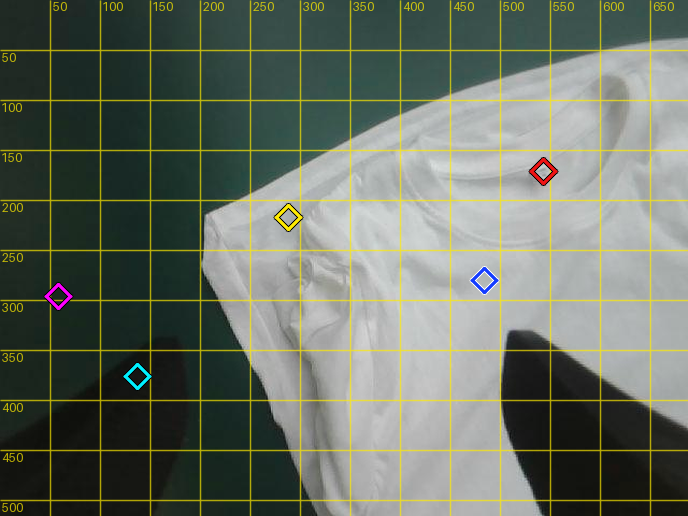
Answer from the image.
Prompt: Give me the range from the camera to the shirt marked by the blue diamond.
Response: approx. 37.5 cm

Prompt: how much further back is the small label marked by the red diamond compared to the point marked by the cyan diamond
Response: approx. 29.5 cm

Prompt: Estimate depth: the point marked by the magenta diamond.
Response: approx. 36.6 cm

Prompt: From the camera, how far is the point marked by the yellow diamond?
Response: approx. 38.2 cm

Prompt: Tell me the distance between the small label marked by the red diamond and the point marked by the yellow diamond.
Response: approx. 18.9 cm

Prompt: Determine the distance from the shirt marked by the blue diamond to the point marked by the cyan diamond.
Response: approx. 31.1 cm

